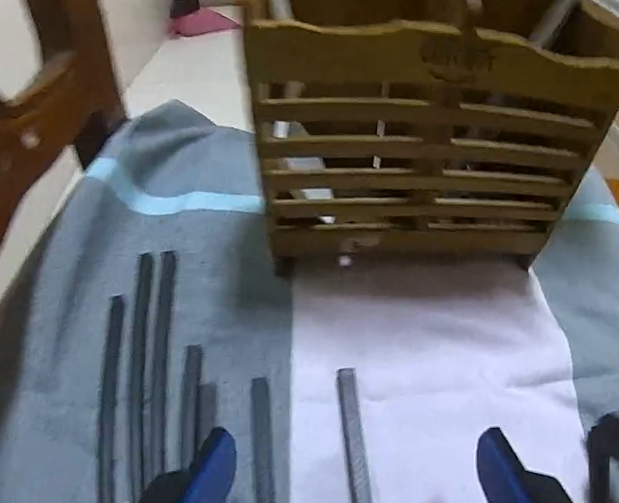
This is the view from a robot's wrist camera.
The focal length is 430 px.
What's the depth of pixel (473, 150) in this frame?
161 millimeters.
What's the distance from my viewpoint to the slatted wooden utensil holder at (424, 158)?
166 millimeters.
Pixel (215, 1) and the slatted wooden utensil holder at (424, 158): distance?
2104 millimeters.
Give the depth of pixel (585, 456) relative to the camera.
148 millimeters.
